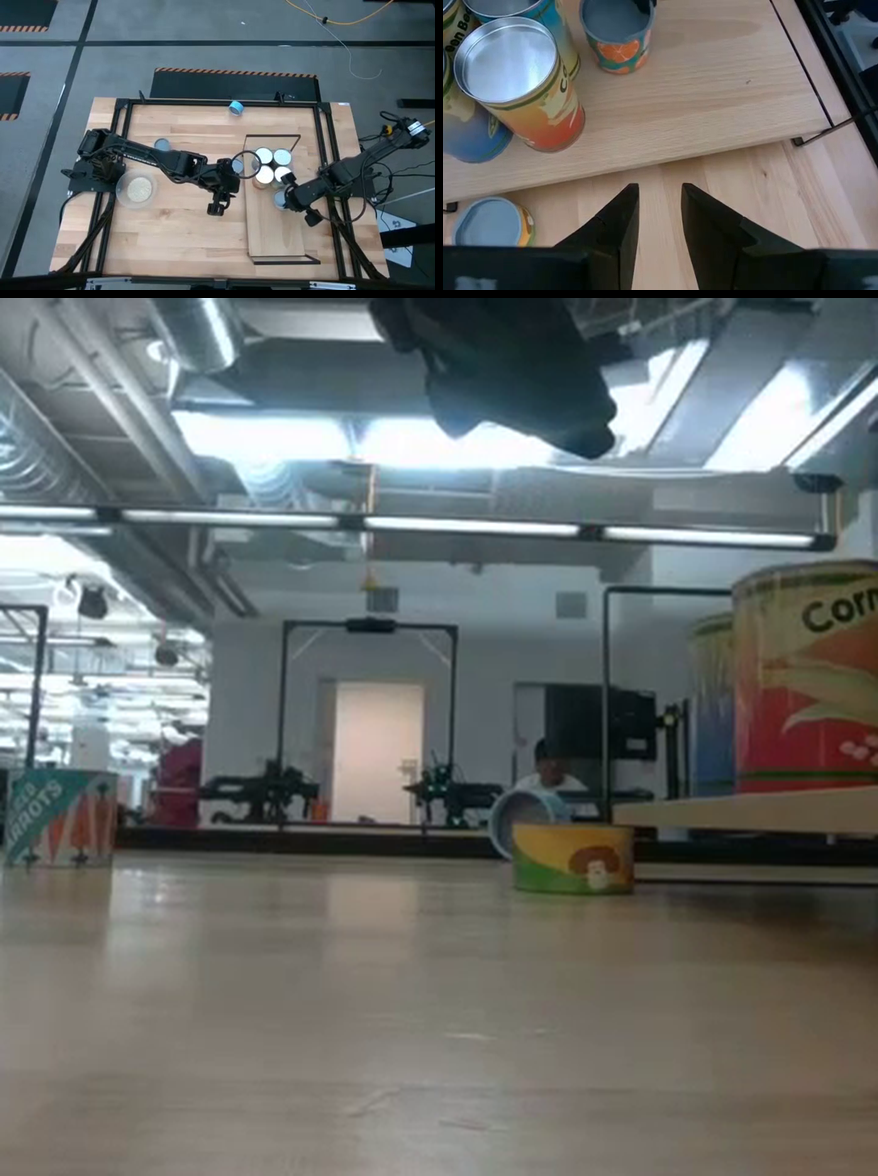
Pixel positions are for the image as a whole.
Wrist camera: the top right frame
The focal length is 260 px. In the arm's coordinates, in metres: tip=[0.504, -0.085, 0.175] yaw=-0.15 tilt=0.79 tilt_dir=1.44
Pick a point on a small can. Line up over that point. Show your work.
Small can: at (492, 223)
Going straight down, the gripper lands at: (649, 239)
Gap right in the image ≈ -0.150 m
Gap up in the image ≈ 0.012 m
Image right, in the arm's axes = (cos(yaw), sin(yaw)) = (cos(-0.15), sin(-0.15)) = (0.989, -0.149)
Image up, in the arm's axes = (-sin(yaw), cos(yaw)) = (0.149, 0.989)
Move = gap right × image right + gap up × image up = -0.150 × (0.989, -0.149) + 0.012 × (0.149, 0.989) = (-0.147, 0.034) m
Target = tip + move = (0.504, -0.085) + (-0.147, 0.034) = (0.357, -0.051) m
Distance to move = √((-0.147)² + 0.034²) = 0.151 m
Already lined up (within 0.02 m)? 0.151 ≥ 0.02, so no
